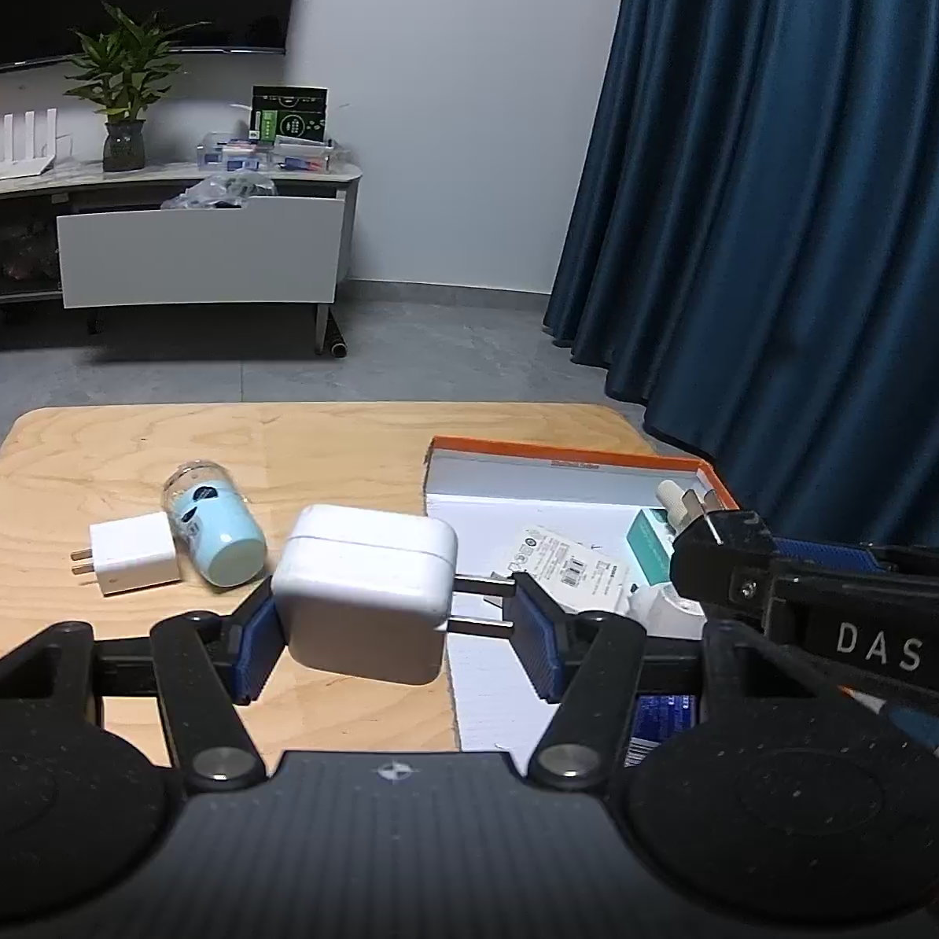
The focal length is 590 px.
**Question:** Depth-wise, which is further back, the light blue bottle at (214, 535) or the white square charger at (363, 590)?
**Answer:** The light blue bottle.

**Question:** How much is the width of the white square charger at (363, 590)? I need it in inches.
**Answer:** 1.5 inches.

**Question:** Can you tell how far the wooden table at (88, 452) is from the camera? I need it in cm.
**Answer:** 40.3 centimeters.

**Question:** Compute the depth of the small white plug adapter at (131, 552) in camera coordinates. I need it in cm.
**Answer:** 29.8 centimeters.

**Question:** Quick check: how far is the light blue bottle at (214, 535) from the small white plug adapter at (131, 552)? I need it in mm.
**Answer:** 50 millimeters.

